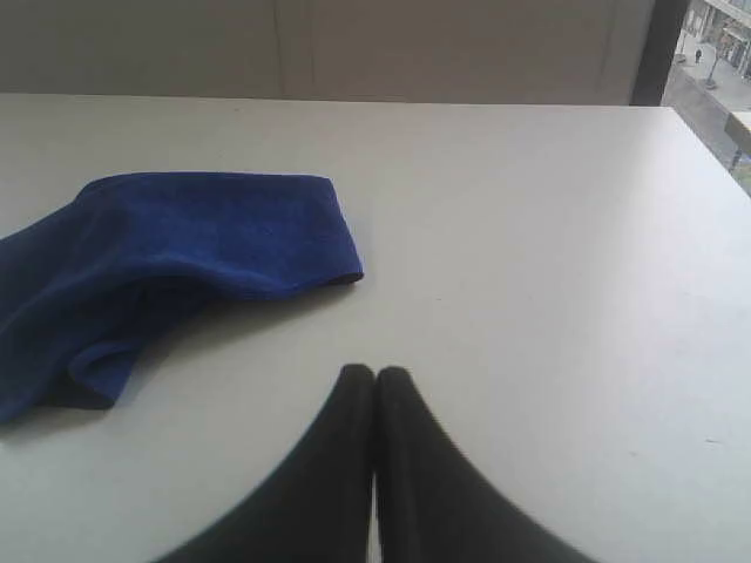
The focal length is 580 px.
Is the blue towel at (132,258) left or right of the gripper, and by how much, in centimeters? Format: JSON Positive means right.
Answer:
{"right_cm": -13.9}
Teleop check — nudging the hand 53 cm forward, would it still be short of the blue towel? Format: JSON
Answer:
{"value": false}
